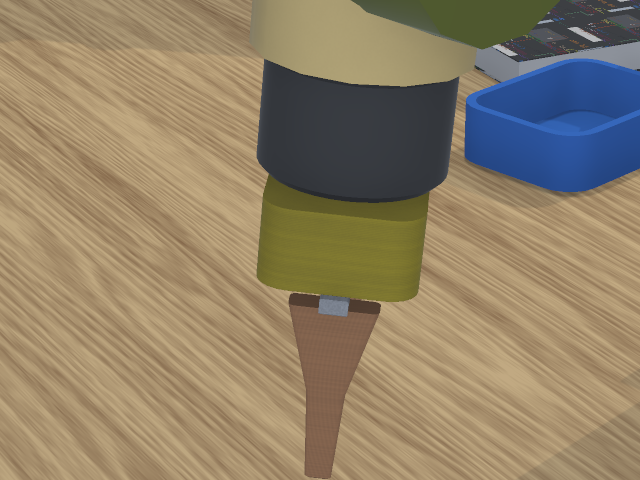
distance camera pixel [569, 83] 1.44m
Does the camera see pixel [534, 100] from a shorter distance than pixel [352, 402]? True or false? false
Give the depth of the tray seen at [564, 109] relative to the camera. 1.44m
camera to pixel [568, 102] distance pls 1.44m
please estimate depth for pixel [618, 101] 1.42m
